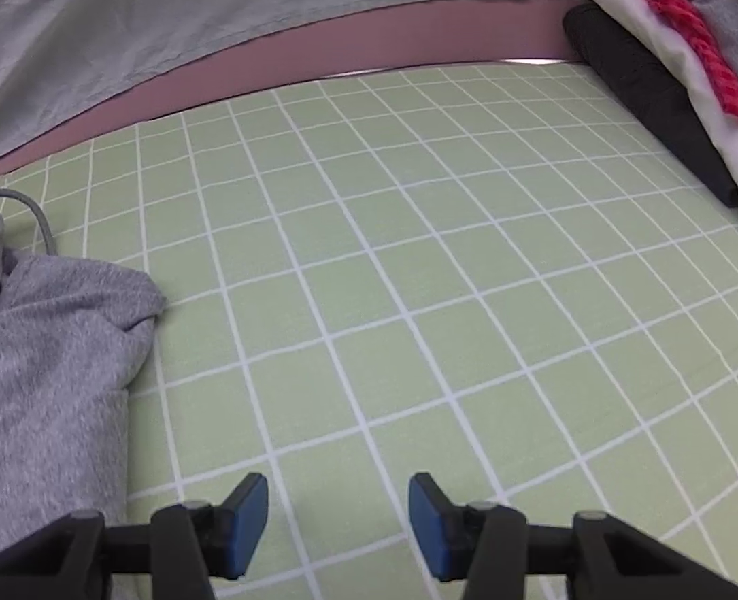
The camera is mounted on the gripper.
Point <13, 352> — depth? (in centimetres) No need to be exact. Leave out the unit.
19
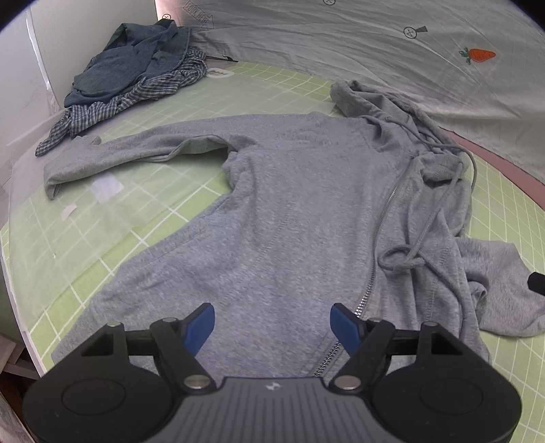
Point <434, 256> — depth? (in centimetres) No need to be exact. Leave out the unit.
19
